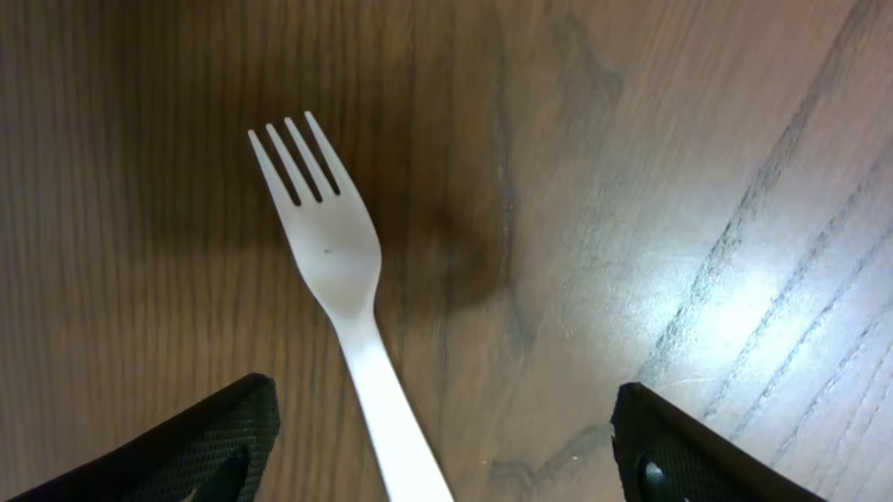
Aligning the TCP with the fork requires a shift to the left.
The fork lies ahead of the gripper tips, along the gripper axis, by 5.0 cm.
